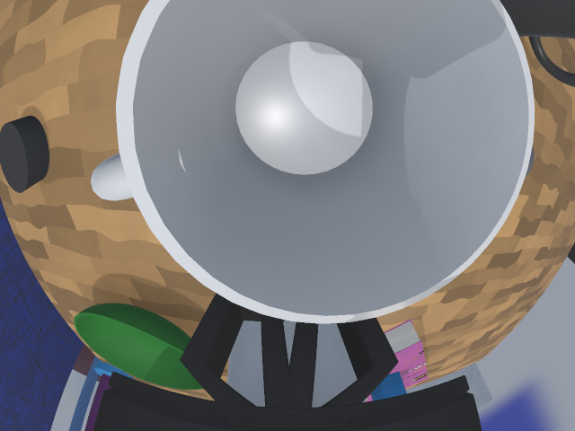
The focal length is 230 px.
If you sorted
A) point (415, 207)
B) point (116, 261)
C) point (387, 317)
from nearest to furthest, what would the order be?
point (415, 207)
point (116, 261)
point (387, 317)

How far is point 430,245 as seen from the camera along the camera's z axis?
5.0 centimetres

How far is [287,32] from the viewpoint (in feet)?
0.225

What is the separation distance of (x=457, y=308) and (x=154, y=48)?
1.102 feet

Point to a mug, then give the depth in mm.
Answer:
(331,141), 112 mm

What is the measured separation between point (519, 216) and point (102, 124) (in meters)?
0.368

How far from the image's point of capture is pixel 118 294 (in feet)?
0.552

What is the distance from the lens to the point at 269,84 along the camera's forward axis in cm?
9.7

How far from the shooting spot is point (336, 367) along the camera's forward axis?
0.312 feet

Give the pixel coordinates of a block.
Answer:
[389,387]

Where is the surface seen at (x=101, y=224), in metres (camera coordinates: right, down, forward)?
(-0.140, 0.007, 0.132)

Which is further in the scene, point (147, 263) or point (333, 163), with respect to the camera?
point (147, 263)

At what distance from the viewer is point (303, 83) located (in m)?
0.097

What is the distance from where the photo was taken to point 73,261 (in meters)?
0.148

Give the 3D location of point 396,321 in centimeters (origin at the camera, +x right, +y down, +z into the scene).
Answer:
(11.7, 11.3, 20.8)

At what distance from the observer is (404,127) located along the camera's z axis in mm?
77

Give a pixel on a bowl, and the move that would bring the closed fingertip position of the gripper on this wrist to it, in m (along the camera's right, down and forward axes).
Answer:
[137,345], offset (-0.182, 0.141, 0.089)

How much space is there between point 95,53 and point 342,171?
16.3 cm

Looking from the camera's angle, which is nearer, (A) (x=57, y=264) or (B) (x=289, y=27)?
(B) (x=289, y=27)

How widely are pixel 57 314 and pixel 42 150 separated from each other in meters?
0.516
